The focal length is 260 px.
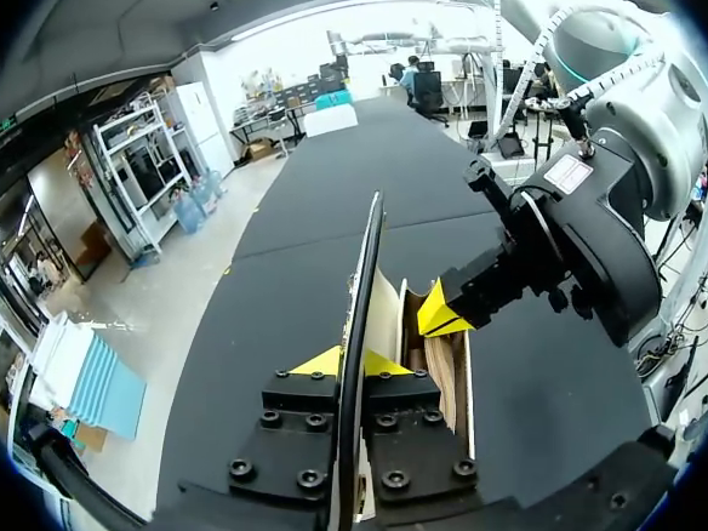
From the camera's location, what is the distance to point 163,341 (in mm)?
1506

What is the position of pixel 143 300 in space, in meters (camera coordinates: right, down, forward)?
(-2.211, 0.385, 2.017)

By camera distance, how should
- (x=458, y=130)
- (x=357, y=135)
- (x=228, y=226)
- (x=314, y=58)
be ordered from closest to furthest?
(x=357, y=135) < (x=228, y=226) < (x=458, y=130) < (x=314, y=58)

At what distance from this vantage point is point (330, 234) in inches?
21.38

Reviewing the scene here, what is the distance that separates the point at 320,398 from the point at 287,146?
18.499ft

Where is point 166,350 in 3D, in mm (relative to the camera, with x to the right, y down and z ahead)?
(-1349, 631, 1419)

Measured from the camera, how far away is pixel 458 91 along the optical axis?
13.106 feet

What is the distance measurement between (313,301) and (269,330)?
8.6 cm

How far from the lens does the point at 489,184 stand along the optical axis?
0.110 meters

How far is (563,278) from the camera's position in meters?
0.125

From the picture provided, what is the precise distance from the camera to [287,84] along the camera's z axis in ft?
14.588

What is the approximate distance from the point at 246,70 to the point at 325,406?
6.480 m

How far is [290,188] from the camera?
0.800 meters

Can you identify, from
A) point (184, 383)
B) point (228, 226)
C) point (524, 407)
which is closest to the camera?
point (524, 407)

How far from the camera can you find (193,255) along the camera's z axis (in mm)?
2424

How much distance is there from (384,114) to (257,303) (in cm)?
150.0

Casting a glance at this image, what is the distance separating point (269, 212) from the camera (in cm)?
69.9

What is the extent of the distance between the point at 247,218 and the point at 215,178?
1.315m

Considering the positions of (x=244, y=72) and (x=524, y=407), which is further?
(x=244, y=72)

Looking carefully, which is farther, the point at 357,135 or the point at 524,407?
the point at 357,135

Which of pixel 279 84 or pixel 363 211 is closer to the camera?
pixel 363 211

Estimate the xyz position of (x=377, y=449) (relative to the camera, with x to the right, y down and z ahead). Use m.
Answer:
(0.008, 0.059, 0.067)

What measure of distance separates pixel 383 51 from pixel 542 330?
268.0cm
